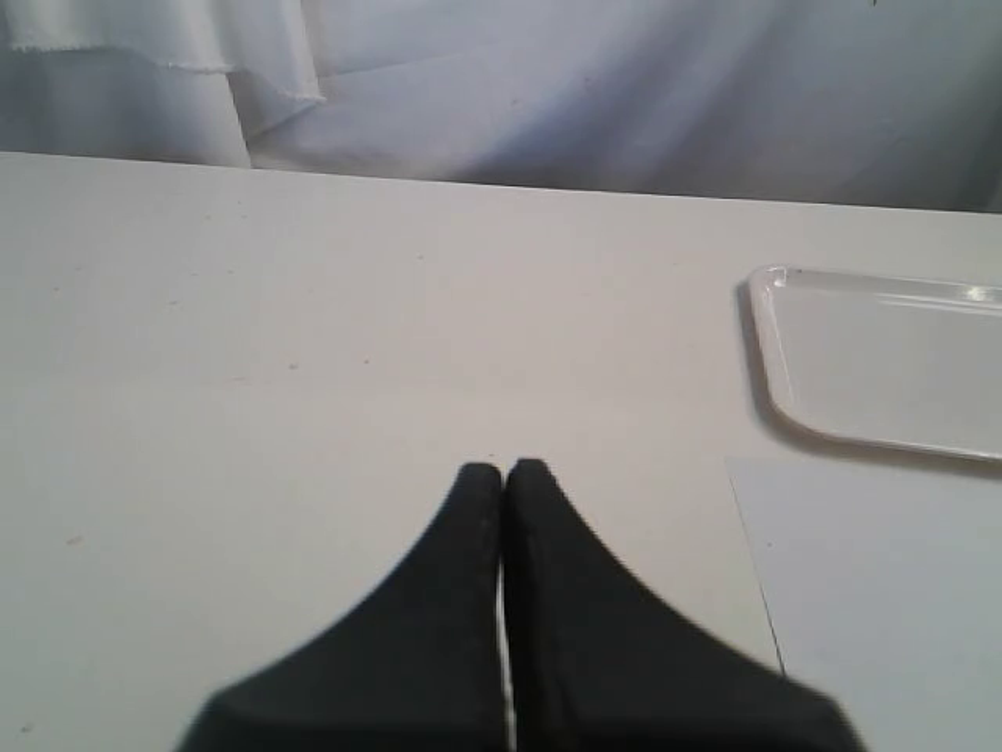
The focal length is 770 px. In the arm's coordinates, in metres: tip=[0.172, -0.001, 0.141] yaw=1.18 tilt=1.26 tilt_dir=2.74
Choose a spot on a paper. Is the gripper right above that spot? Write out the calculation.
Paper: pixel (883, 596)
Where the gripper would land: below the picture
Offset right in the picture ≈ 0.168 m
Offset up in the picture ≈ 0.118 m
Picture right, in the arm's axes = (cos(yaw), sin(yaw)) = (cos(1.18), sin(1.18)) = (0.381, 0.925)
Picture up, in the arm's axes = (-sin(yaw), cos(yaw)) = (-0.925, 0.381)
Move = offset right * picture right + offset up * picture up = 0.168 * (0.381, 0.925) + 0.118 * (-0.925, 0.381) = (-0.045, 0.200) m
New position = tip + move = (0.172, -0.001) + (-0.045, 0.200) = (0.127, 0.199) m
Distance to move = sqrt((-0.045)^2 + 0.200^2) = 0.205 m
Lined up (within 0.02 m)? 0.205 >= 0.02, so no
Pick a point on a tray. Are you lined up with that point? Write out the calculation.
Tray: pixel (767, 353)
Where the gripper would land: below the picture
Offset right in the picture ≈ 0.170 m
Offset up in the picture ≈ 0.294 m
Picture right, in the arm's axes = (cos(yaw), sin(yaw)) = (cos(1.18), sin(1.18)) = (0.381, 0.925)
Picture up, in the arm's axes = (-sin(yaw), cos(yaw)) = (-0.925, 0.381)
Move = offset right * picture right + offset up * picture up = 0.170 * (0.381, 0.925) + 0.294 * (-0.925, 0.381) = (-0.207, 0.269) m
New position = tip + move = (0.172, -0.001) + (-0.207, 0.269) = (-0.035, 0.268) m
Distance to move = sqrt((-0.207)^2 + 0.269^2) = 0.339 m
Lined up (within 0.02 m)? 0.339 >= 0.02, so no
